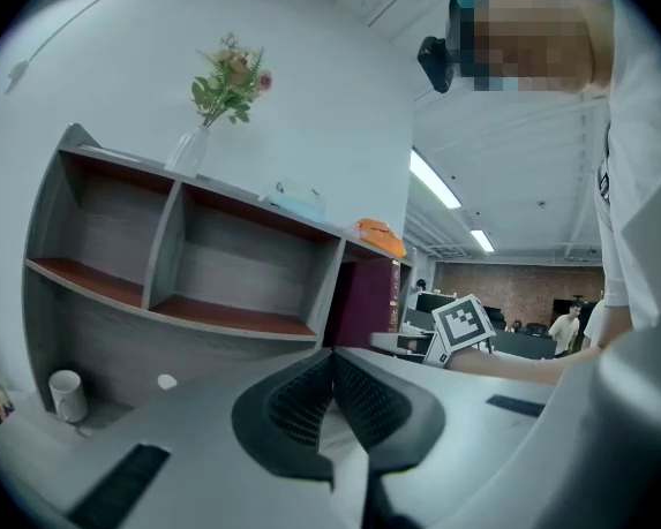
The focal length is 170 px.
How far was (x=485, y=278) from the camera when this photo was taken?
3442 millimetres

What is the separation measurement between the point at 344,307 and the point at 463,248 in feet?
14.772

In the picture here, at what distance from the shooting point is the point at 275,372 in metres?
0.075

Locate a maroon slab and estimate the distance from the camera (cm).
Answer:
[361, 304], 35.5 cm

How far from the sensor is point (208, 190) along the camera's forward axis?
8.96 inches

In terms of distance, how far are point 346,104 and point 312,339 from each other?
2.471 ft

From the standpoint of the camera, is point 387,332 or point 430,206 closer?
point 387,332

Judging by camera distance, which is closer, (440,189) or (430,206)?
(440,189)

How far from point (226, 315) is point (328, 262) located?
0.233 meters

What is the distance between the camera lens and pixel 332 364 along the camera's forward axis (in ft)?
0.327

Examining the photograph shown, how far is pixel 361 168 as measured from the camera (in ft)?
1.751

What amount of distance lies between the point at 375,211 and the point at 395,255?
209mm

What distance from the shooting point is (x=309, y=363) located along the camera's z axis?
0.088 meters

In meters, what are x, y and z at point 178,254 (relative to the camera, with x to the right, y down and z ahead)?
(-0.302, -0.018, 0.282)

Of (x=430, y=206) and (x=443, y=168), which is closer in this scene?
(x=443, y=168)

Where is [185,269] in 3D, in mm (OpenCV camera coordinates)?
(-307, 12, 307)

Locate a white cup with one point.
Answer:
[67,394]

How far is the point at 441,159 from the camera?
1.734 m

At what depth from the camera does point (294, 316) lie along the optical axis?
435 millimetres
